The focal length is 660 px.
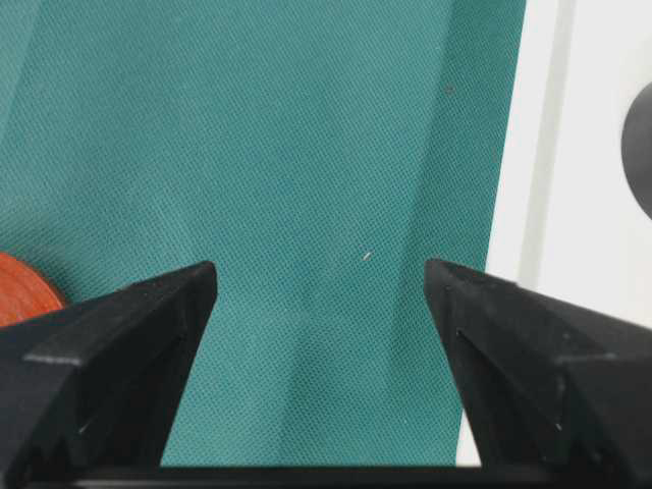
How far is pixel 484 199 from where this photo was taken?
0.819 ft

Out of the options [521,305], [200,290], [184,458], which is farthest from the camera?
[184,458]

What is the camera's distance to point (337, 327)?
0.232 m

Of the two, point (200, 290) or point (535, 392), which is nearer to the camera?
point (535, 392)

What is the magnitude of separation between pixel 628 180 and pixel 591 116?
1.15 inches

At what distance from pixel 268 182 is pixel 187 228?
0.032 m

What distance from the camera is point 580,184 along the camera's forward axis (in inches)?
10.15

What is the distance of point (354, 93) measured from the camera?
9.49 inches

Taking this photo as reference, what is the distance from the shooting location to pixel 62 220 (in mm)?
213

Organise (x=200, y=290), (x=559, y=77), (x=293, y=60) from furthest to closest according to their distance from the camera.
(x=559, y=77) > (x=293, y=60) > (x=200, y=290)

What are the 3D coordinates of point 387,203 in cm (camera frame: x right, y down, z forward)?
(2.4, -1.8, 24.0)

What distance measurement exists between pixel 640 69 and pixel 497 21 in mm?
64

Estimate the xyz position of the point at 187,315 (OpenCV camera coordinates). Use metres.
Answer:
(-0.028, 0.013, 0.136)

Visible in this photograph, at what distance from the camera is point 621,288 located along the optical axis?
25.8 cm

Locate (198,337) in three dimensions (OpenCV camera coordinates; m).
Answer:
(-0.027, 0.018, 0.144)

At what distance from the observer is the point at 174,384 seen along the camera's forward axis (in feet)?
0.426

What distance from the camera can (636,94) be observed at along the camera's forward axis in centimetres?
26.8

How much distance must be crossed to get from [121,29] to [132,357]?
0.152 metres

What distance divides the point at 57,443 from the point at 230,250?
0.143 metres

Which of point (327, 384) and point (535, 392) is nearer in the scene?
point (535, 392)

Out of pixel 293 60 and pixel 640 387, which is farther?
pixel 293 60

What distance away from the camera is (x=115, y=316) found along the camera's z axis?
0.108 metres
